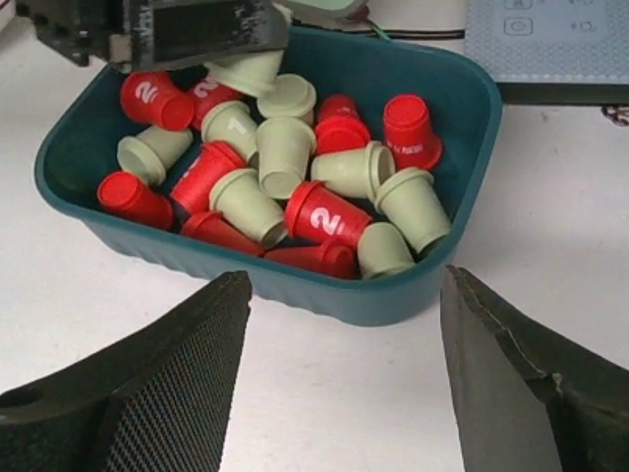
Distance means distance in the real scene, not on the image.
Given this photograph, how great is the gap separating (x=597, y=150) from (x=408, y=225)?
13.8 centimetres

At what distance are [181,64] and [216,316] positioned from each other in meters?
0.134

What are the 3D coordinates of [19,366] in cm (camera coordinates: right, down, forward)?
(-16.3, 7.2, 35.0)

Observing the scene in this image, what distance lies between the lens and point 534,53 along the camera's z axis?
0.353 m

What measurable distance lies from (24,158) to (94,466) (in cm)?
43.2

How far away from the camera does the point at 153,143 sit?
0.387m

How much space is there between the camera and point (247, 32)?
0.238 meters

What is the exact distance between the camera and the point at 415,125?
344 millimetres

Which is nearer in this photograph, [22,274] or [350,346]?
[350,346]

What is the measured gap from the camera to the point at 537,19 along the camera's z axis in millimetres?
369

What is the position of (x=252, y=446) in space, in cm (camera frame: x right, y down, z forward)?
(-3.0, 10.1, 30.0)

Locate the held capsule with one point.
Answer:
[250, 72]

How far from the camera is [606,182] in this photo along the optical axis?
352mm

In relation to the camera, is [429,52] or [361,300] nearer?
[361,300]

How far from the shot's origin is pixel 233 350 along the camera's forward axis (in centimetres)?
13.6

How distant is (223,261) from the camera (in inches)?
11.61

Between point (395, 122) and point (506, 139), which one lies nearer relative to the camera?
point (395, 122)

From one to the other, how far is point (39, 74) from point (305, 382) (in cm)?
35.3
